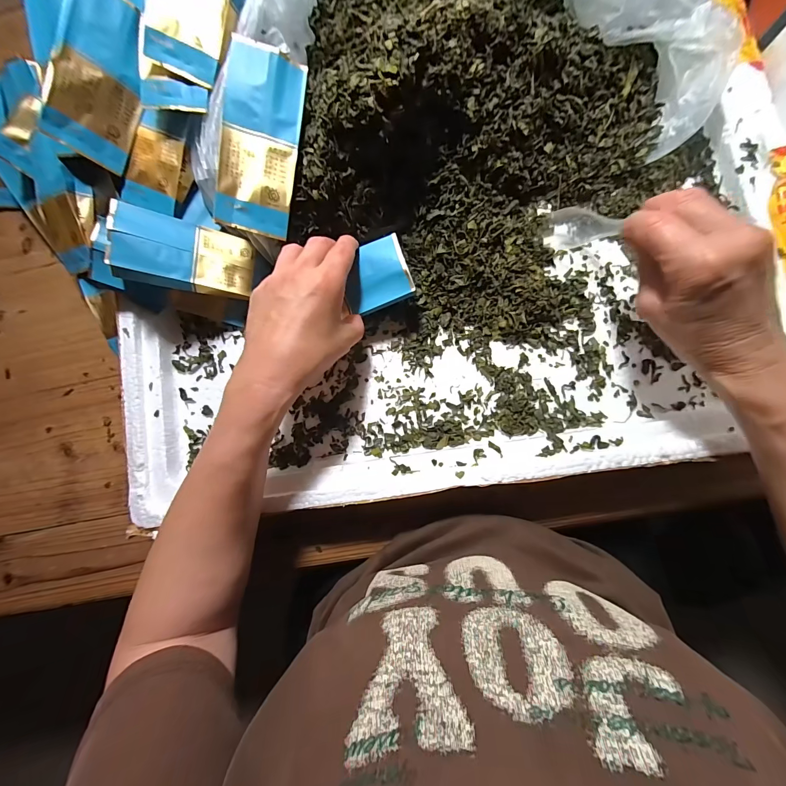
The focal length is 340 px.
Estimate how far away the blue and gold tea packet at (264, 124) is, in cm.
26.6
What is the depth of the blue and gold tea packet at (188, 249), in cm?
30.8
